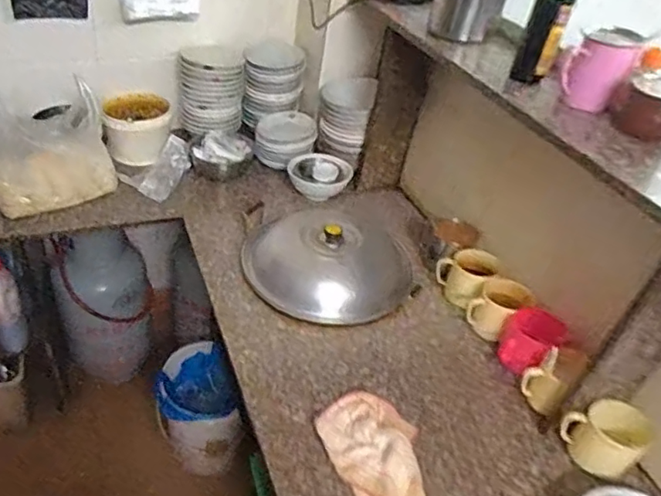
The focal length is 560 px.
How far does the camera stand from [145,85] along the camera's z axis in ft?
5.436

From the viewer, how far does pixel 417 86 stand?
1.543 meters

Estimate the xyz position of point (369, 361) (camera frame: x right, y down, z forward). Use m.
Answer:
(0.074, 0.228, 1.118)

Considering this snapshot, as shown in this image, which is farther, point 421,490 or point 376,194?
point 376,194

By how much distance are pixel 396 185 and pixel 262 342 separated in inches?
27.66

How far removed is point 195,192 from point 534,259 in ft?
2.839

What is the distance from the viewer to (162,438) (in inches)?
65.88

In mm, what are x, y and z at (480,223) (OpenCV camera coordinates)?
(335, -45, 1406)

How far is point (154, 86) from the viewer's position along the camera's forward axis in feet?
5.495

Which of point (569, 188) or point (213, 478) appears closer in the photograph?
point (569, 188)

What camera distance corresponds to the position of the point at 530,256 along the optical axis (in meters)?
1.246

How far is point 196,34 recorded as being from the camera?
163.5 centimetres

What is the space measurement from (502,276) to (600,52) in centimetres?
42.5

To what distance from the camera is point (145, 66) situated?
1.631 m

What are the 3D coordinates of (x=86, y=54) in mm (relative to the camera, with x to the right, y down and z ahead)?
(-686, -539, 1558)

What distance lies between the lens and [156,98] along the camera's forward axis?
62.45 inches

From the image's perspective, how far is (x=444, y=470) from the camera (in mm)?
947

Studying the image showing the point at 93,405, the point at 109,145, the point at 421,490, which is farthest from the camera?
the point at 93,405

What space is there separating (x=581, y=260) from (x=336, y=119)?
81.1 centimetres

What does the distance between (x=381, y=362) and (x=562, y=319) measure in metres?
0.332

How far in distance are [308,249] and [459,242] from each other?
34.9 cm

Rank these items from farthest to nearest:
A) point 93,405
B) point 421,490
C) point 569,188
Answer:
point 93,405
point 569,188
point 421,490

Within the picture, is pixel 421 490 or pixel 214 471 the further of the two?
pixel 214 471
